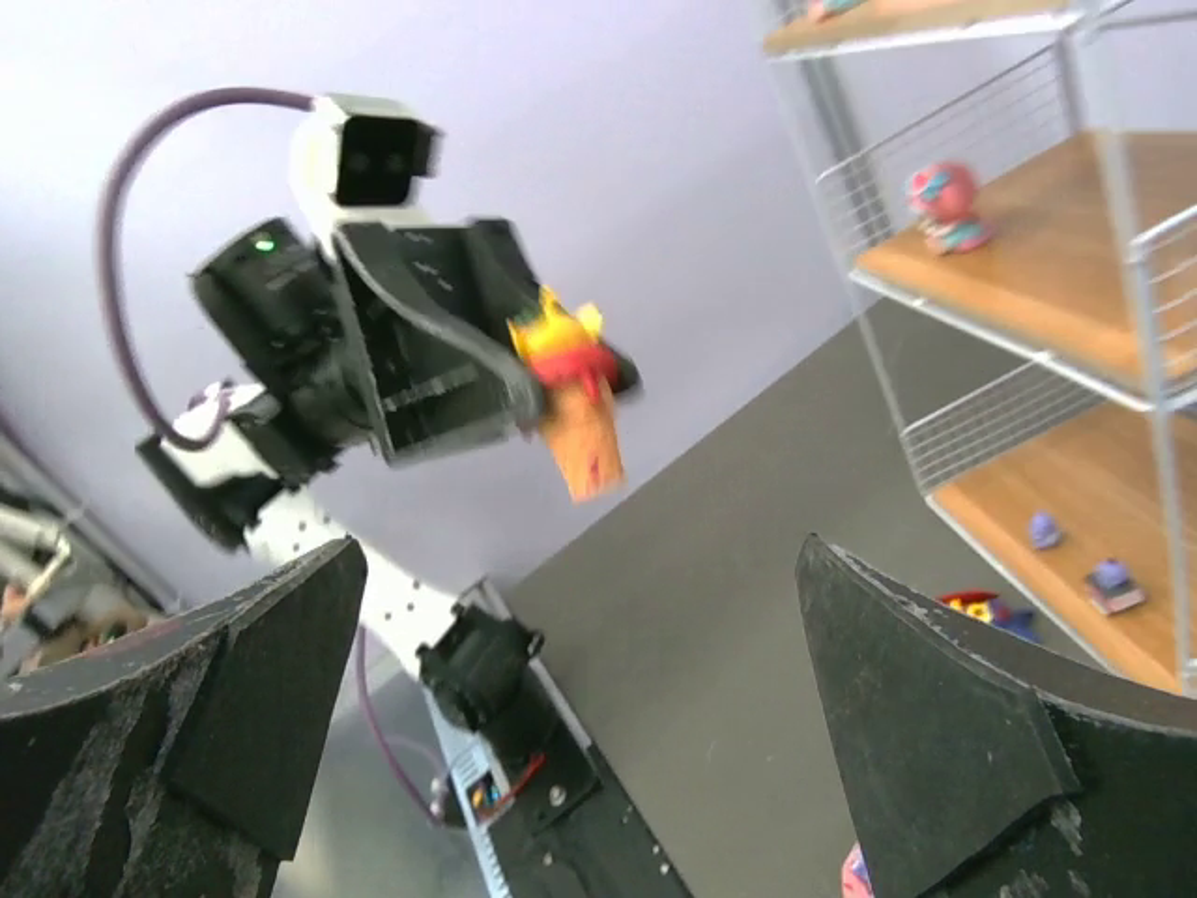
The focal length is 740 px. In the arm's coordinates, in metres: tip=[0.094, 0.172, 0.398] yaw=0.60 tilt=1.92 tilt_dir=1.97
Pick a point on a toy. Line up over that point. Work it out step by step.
Toy: pixel (941, 191)
Where the gripper would land: below the picture
Error right in the picture ≈ 0.204 m
Error up in the picture ≈ 0.348 m
Picture right, in the arm's axes = (cos(yaw), sin(yaw)) = (cos(0.60), sin(0.60)) = (0.825, 0.565)
Picture up, in the arm's axes = (-sin(yaw), cos(yaw)) = (-0.565, 0.825)
Move = error right · picture right + error up · picture up = 0.204 · (0.825, 0.565) + 0.348 · (-0.565, 0.825) = (-0.028, 0.402) m
Goal = tip + move = (0.094, 0.172) + (-0.028, 0.402) = (0.066, 0.574) m
Distance to move = √((-0.028)² + 0.402²) = 0.403 m
Lined up already (within 0.02 m)? 0.403 ≥ 0.02, so no
